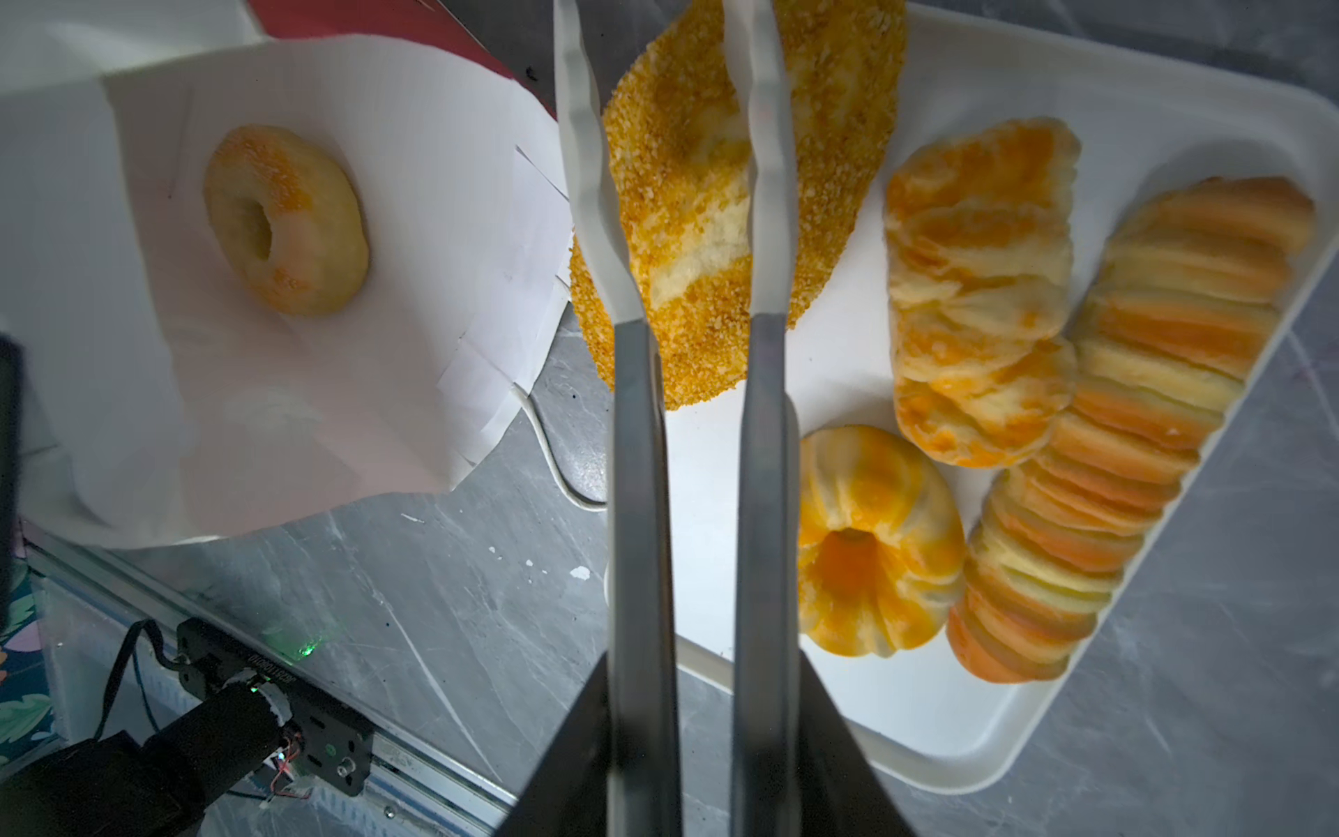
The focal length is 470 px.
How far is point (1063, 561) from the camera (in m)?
0.18
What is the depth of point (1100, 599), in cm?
18.4
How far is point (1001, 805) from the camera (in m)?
0.25
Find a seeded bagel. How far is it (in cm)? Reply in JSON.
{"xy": [286, 217], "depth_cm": 24.4}
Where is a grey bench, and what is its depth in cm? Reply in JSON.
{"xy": [434, 616], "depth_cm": 33.2}
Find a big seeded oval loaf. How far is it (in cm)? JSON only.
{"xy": [834, 146], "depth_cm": 15.2}
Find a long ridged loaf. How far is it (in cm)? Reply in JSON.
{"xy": [1130, 435], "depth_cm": 16.8}
